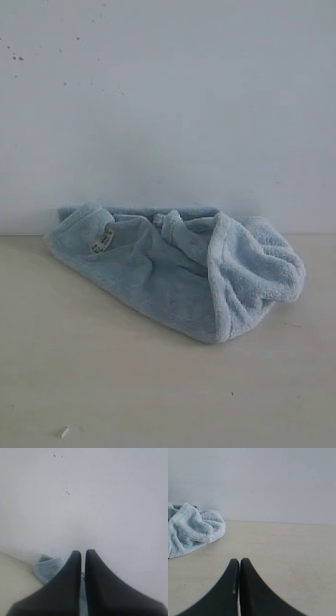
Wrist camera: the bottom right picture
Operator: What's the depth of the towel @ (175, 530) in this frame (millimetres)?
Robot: 451
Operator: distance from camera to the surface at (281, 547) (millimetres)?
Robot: 541
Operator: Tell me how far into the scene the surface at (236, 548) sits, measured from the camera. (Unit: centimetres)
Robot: 51.5
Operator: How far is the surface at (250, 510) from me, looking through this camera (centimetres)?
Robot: 68.2
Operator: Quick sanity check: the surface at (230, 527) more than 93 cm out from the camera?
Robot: No.
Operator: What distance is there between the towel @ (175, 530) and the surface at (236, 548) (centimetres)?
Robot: 17.8
